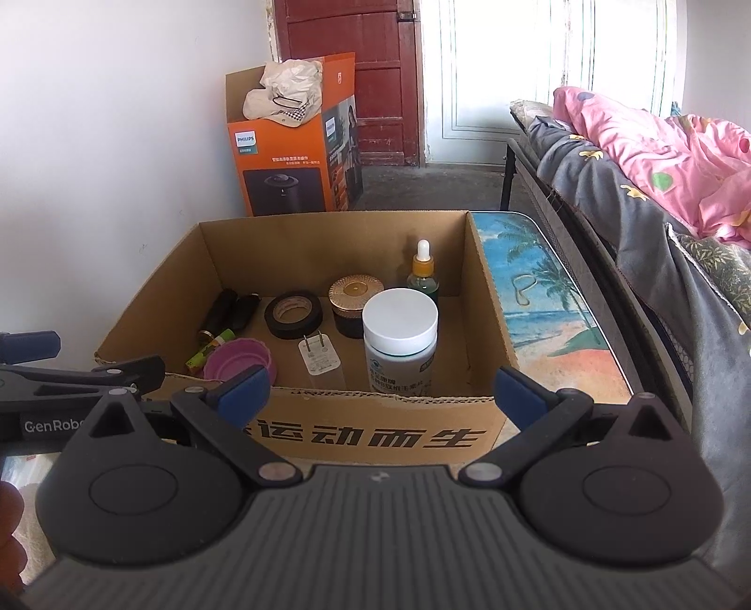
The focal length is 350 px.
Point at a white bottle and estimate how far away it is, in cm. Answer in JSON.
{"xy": [400, 318], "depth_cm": 23.3}
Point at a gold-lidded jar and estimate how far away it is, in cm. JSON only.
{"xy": [350, 293], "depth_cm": 35.7}
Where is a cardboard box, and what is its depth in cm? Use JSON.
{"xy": [270, 257], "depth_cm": 39.3}
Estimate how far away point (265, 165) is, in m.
1.314
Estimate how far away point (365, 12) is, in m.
1.478
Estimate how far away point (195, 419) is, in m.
0.070
